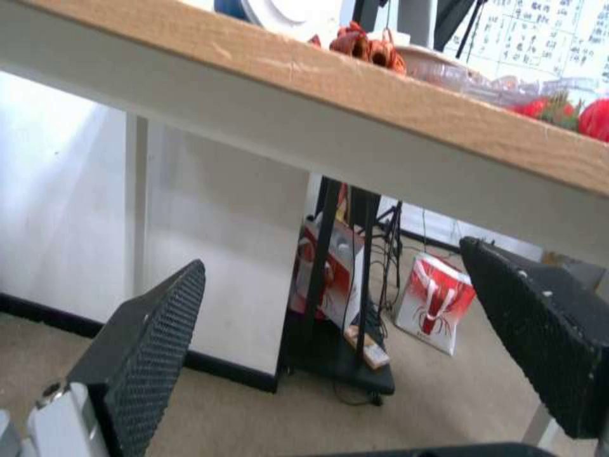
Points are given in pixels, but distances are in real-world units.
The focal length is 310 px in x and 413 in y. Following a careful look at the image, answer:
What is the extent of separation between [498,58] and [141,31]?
2856mm

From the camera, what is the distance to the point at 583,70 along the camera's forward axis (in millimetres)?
2348

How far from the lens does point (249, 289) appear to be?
92.9 cm

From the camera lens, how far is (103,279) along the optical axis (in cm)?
93.8

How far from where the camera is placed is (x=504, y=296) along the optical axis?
0.301 ft

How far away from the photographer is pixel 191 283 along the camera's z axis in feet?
0.326

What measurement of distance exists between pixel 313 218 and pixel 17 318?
100.7cm

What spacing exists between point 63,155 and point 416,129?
3.306 ft

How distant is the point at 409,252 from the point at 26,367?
8.189ft

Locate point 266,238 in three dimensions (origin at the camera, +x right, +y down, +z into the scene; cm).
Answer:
(-11.4, 0.9, 88.8)

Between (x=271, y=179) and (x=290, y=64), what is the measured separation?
68.4 centimetres

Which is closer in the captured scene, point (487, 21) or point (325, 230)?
point (325, 230)

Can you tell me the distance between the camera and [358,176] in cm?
26.5

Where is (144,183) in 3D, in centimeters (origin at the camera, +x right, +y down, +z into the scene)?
(-41.5, -9.7, 78.9)

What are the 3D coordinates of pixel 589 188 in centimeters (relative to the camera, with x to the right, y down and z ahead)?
(16.4, -2.0, 17.7)

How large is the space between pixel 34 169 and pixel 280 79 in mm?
1019

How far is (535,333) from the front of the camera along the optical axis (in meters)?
0.079

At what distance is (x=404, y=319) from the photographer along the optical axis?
154.1 cm

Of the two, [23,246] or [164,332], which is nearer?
[164,332]

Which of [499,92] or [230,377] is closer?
[499,92]

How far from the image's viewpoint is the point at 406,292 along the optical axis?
1521 mm

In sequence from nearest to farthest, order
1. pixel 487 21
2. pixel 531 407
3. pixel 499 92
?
pixel 499 92, pixel 531 407, pixel 487 21

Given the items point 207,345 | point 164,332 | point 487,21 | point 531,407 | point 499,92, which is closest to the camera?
point 164,332
